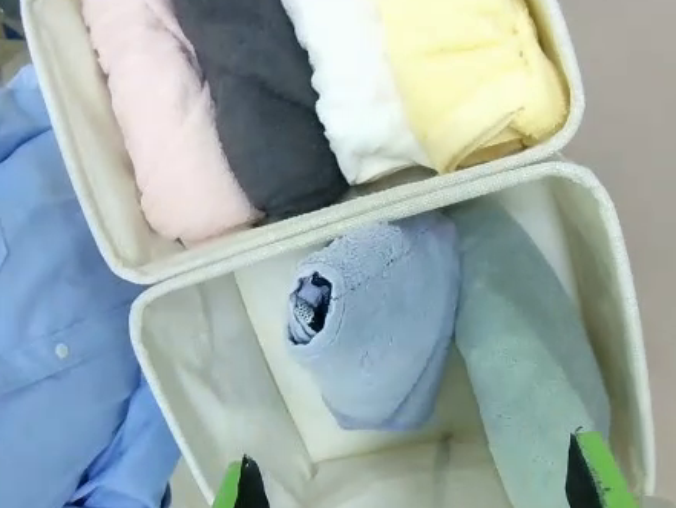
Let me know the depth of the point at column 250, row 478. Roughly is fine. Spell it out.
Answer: Thirteen centimetres
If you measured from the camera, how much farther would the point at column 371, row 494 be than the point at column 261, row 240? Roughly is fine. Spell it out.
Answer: Ten centimetres
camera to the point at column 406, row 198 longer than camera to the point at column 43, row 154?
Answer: No
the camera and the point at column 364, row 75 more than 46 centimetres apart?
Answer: No
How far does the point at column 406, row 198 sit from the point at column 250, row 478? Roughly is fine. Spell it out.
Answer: Seventeen centimetres
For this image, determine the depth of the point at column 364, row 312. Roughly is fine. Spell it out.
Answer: Twenty-two centimetres
